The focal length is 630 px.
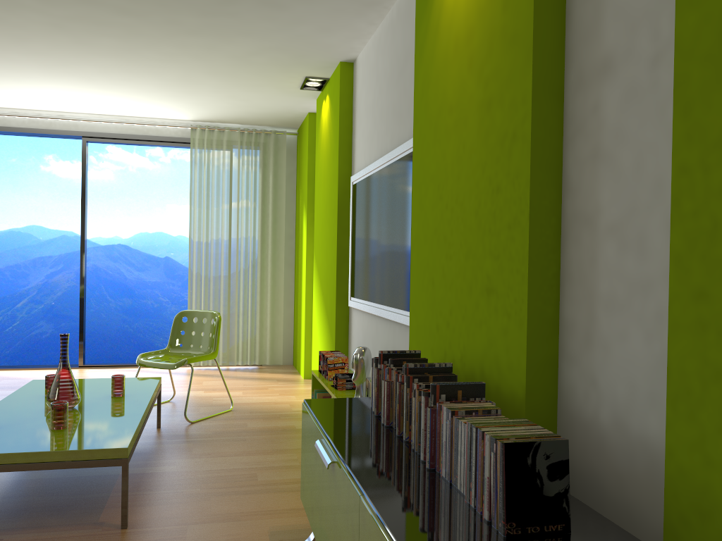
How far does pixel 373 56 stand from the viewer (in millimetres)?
4035

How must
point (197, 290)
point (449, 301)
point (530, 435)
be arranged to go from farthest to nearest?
point (197, 290) > point (449, 301) > point (530, 435)

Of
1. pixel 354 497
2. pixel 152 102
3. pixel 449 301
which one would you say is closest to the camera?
pixel 354 497

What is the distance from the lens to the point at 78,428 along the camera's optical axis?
2937 mm

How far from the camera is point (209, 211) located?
671cm

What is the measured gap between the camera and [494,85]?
2.02 m

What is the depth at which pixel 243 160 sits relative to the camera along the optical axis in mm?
6772

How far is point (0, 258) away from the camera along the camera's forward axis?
11517mm

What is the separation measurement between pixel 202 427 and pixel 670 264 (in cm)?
369

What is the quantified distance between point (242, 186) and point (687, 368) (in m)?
6.03

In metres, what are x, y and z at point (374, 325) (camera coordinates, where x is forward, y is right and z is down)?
(3.89, 0.09, 0.34)

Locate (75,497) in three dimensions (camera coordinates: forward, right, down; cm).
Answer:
(299, -137, 109)

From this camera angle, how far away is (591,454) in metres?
1.64

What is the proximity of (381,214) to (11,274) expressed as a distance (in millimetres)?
10388

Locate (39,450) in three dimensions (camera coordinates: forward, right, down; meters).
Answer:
(2.59, -1.33, 0.75)

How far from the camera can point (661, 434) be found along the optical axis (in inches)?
54.6

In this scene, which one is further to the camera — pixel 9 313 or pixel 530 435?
pixel 9 313

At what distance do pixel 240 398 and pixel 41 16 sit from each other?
314 centimetres

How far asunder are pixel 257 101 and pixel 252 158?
1084mm

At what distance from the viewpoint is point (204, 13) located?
3.76m

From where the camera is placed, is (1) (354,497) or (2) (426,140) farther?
(2) (426,140)

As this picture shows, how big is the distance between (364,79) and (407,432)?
2.91 meters

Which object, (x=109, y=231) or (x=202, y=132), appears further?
(x=109, y=231)
